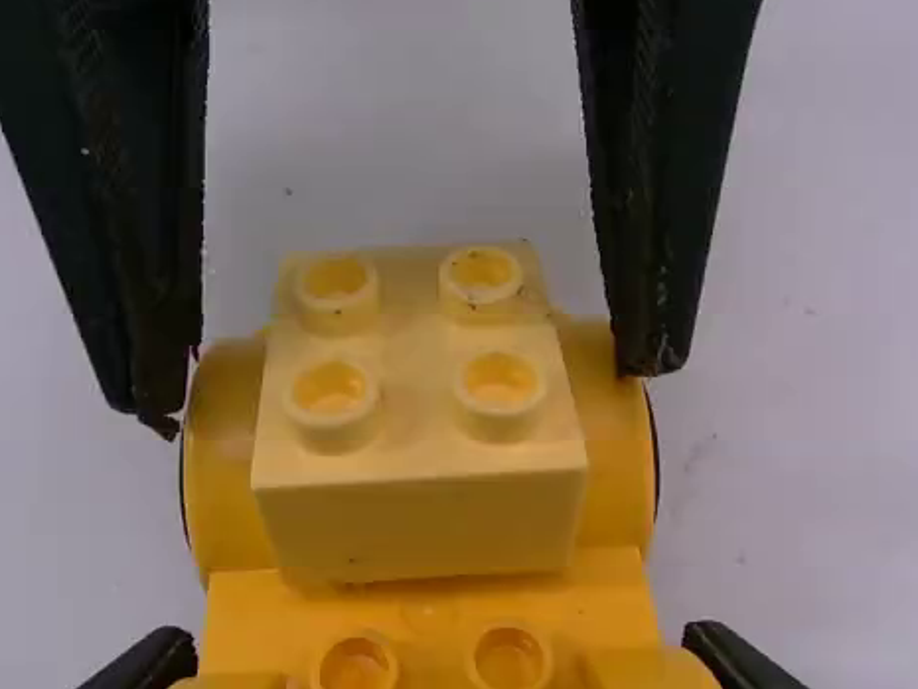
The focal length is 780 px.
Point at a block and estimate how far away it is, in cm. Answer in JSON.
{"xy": [421, 445], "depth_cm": 7.8}
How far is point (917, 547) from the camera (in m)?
0.115
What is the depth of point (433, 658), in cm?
8.5
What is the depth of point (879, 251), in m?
0.156
